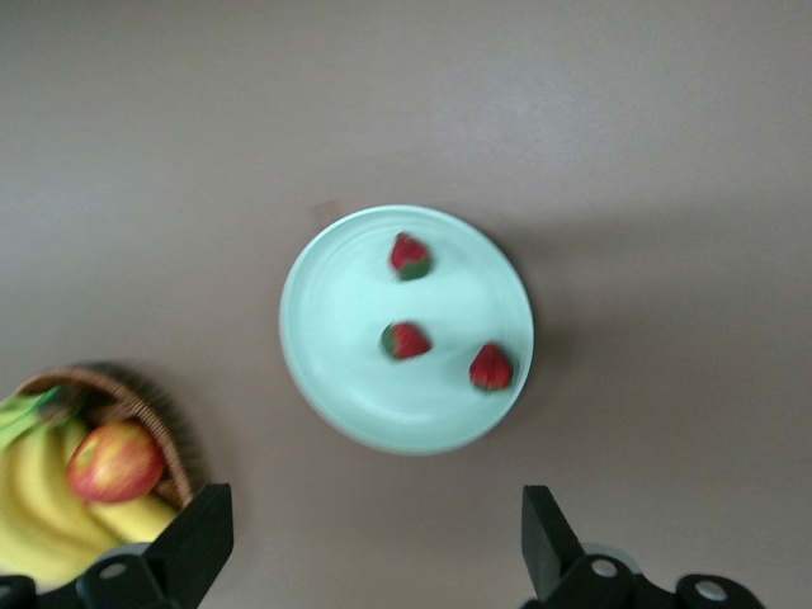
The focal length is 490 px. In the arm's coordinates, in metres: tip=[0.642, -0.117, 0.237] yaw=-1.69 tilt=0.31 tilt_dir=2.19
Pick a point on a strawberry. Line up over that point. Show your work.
Strawberry: pixel (491, 371)
Where the gripper would land: (465, 306)
Gap right in the picture ≈ 0.022 m
Gap up in the picture ≈ -0.042 m
Picture right, in the arm's axes = (cos(yaw), sin(yaw)) = (cos(-1.69), sin(-1.69)) = (-0.119, -0.993)
Picture up, in the arm's axes = (-sin(yaw), cos(yaw)) = (0.993, -0.119)
Move = gap right × picture right + gap up × picture up = 0.022 × (-0.119, -0.993) + (-0.042) × (0.993, -0.119) = (-0.044, -0.017) m
Target = tip + move = (0.642, -0.117) + (-0.044, -0.017) = (0.598, -0.134) m
Length of the move = √((-0.044)² + (-0.017)²) = 0.047 m
Lined up before moving (within 0.02 m)? 0.047 ≥ 0.02, so no
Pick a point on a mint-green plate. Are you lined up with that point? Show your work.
Mint-green plate: pixel (410, 406)
Where the gripper would land: (465, 306)
Gap right in the picture ≈ -0.044 m
Gap up in the picture ≈ -0.087 m
Picture right, in the arm's axes = (cos(yaw), sin(yaw)) = (cos(-1.69), sin(-1.69)) = (-0.119, -0.993)
Picture up, in the arm's axes = (-sin(yaw), cos(yaw)) = (0.993, -0.119)
Move = gap right × picture right + gap up × picture up = -0.044 × (-0.119, -0.993) + (-0.087) × (0.993, -0.119) = (-0.081, 0.054) m
Target = tip + move = (0.642, -0.117) + (-0.081, 0.054) = (0.561, -0.063) m
Length of the move = √((-0.081)² + 0.054²) = 0.097 m
Lined up (within 0.02 m)? 0.097 ≥ 0.02, so no
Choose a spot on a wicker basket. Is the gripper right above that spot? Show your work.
Wicker basket: pixel (117, 393)
Where the gripper would land: (465, 306)
Gap right in the picture ≈ -0.312 m
Gap up in the picture ≈ -0.090 m
Picture right, in the arm's axes = (cos(yaw), sin(yaw)) = (cos(-1.69), sin(-1.69)) = (-0.119, -0.993)
Picture up, in the arm's axes = (-sin(yaw), cos(yaw)) = (0.993, -0.119)
Move = gap right × picture right + gap up × picture up = -0.312 × (-0.119, -0.993) + (-0.090) × (0.993, -0.119) = (-0.052, 0.321) m
Target = tip + move = (0.642, -0.117) + (-0.052, 0.321) = (0.590, 0.204) m
Length of the move = √((-0.052)² + 0.321²) = 0.325 m
Lined up (within 0.02 m)? 0.325 ≥ 0.02, so no
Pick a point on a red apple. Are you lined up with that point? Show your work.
Red apple: pixel (117, 463)
Where the gripper would land: (465, 306)
Gap right in the picture ≈ -0.294 m
Gap up in the picture ≈ -0.140 m
Picture right, in the arm's axes = (cos(yaw), sin(yaw)) = (cos(-1.69), sin(-1.69)) = (-0.119, -0.993)
Picture up, in the arm's axes = (-sin(yaw), cos(yaw)) = (0.993, -0.119)
Move = gap right × picture right + gap up × picture up = -0.294 × (-0.119, -0.993) + (-0.140) × (0.993, -0.119) = (-0.104, 0.309) m
Target = tip + move = (0.642, -0.117) + (-0.104, 0.309) = (0.538, 0.192) m
Length of the move = √((-0.104)² + 0.309²) = 0.326 m
Lined up (within 0.02 m)? 0.326 ≥ 0.02, so no
